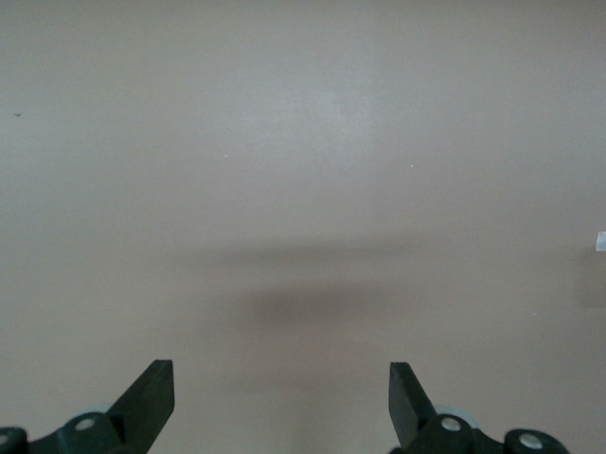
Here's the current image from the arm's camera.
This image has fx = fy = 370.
Operator: What is the range offset of point (282,431) behind point (107,31) in m? Return JSON.
Robot: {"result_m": 0.093}
Operator: What is the range offset of point (185,409) behind point (438,88) in m? Return JSON.
Robot: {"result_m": 0.083}
Operator: What is the distance between the camera and point (509,268) in m? Return JSON.
Robot: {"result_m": 0.559}
Operator: Please give distance of point (509,268) from point (502,362). Answer in m. Return JSON.
Robot: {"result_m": 0.156}
